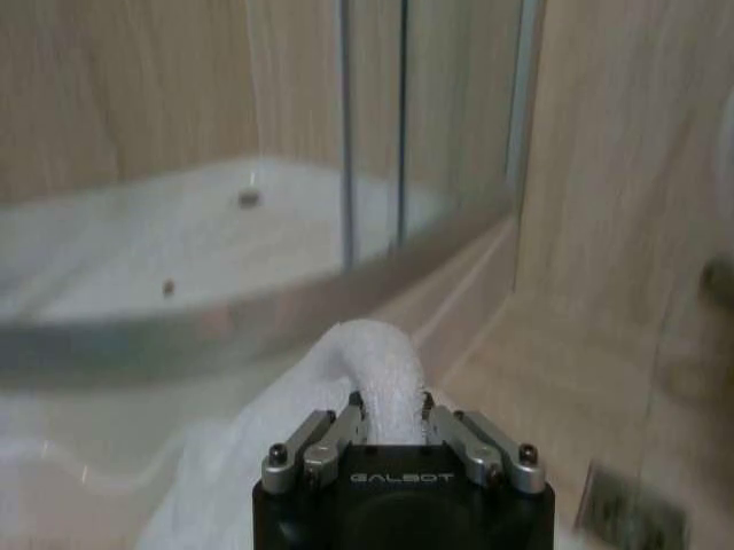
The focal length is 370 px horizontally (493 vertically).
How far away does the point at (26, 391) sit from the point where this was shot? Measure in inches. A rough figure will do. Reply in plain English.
That's 15 in.
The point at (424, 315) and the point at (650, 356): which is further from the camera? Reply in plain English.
The point at (650, 356) lies farther out.
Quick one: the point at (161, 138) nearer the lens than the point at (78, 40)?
nope
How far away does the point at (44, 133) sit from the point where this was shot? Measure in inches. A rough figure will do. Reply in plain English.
It's about 33 in away.
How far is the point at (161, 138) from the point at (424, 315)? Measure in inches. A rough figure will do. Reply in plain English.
That's roughly 35 in.
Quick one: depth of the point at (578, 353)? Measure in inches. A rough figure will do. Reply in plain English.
Depth: 26 in.
